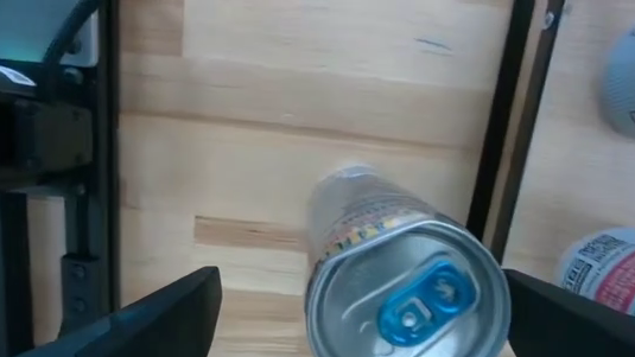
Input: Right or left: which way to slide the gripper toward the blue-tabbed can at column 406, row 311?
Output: Right
